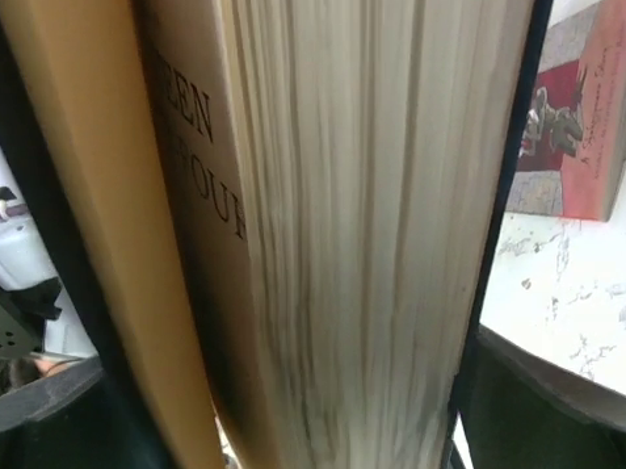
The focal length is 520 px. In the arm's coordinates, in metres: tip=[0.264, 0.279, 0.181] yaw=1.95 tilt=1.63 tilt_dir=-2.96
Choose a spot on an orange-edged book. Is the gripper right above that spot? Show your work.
Orange-edged book: at (597, 53)
Going straight down, the gripper lands: right of the image
Error right in the image ≈ 0.067 m, after correcting for the viewing angle (in raw pixels, the point is left of the landing spot)
Error up in the image ≈ 0.201 m
Image right, in the arm's axes = (cos(yaw), sin(yaw)) = (cos(1.95), sin(1.95)) = (-0.370, 0.929)
Image up, in the arm's axes = (-sin(yaw), cos(yaw)) = (-0.929, -0.370)
Move = error right × image right + error up × image up = 0.067 × (-0.370, 0.929) + 0.201 × (-0.929, -0.370) = (-0.212, -0.012) m
Goal = tip + move = (0.264, 0.279) + (-0.212, -0.012) = (0.052, 0.267) m
Length of the move = √((-0.212)² + (-0.012)²) = 0.212 m
Lined up (within 0.02 m)? 0.212 ≥ 0.02, so no
